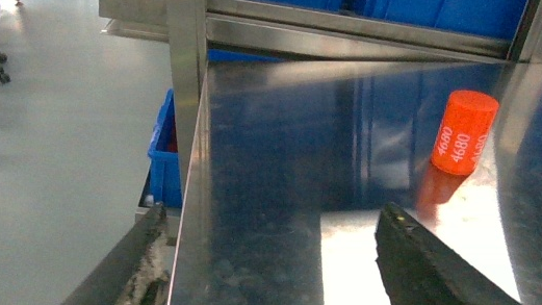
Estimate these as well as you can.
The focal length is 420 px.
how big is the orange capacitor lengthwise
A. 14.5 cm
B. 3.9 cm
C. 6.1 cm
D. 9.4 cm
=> D
